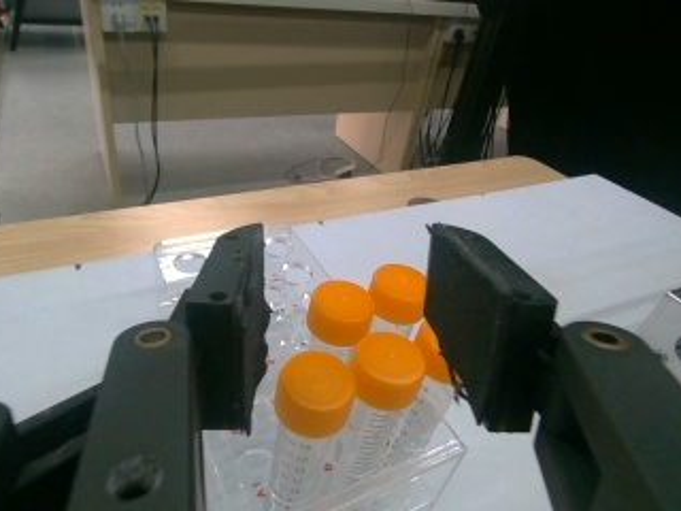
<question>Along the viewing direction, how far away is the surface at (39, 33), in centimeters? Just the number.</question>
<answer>335.9</answer>
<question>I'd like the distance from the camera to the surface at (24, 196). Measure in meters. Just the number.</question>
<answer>1.527</answer>
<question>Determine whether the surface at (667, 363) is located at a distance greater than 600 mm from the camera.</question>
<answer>No.</answer>
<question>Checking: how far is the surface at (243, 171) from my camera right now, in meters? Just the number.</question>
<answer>1.927</answer>
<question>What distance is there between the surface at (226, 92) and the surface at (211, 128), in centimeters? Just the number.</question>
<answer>87.8</answer>
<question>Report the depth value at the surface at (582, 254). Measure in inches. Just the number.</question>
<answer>17.2</answer>
